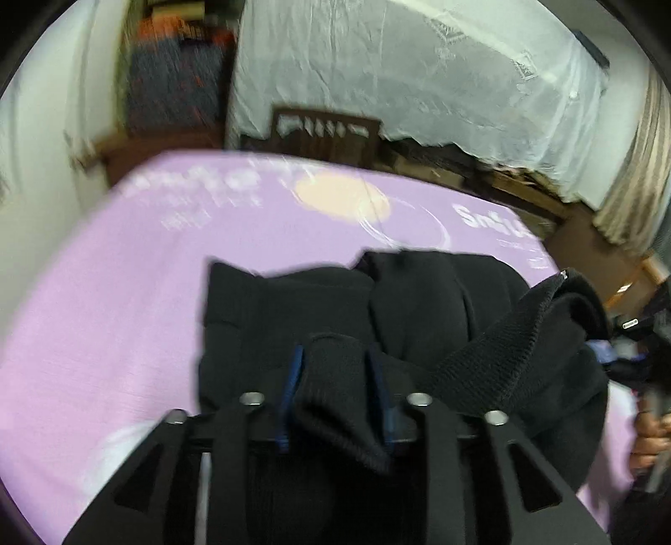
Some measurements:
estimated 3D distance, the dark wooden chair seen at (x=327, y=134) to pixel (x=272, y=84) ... 296 millimetres.
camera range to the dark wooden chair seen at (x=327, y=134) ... 761 millimetres.
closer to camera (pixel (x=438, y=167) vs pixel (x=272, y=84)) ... Pixel (x=272, y=84).
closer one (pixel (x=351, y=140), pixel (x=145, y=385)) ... Pixel (x=145, y=385).
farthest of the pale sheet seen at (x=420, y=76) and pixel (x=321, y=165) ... The pale sheet seen at (x=420, y=76).
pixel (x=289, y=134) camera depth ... 766 millimetres.
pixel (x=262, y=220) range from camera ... 292 millimetres.
